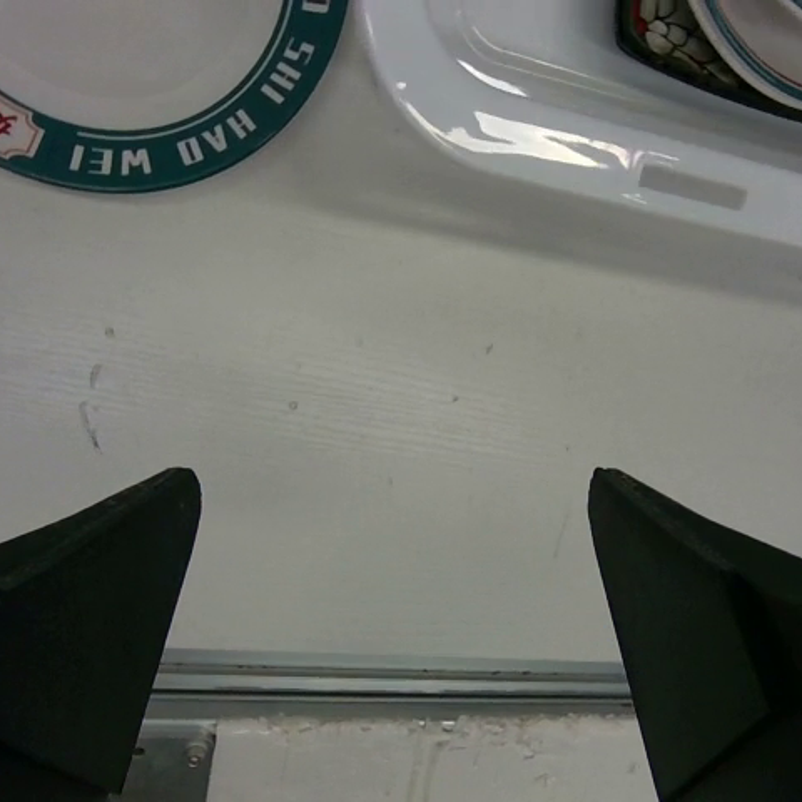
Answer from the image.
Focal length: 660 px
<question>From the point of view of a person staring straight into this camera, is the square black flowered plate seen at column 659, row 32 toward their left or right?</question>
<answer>Left</answer>
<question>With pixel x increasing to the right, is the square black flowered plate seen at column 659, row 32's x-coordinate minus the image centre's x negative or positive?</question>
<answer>Positive</answer>
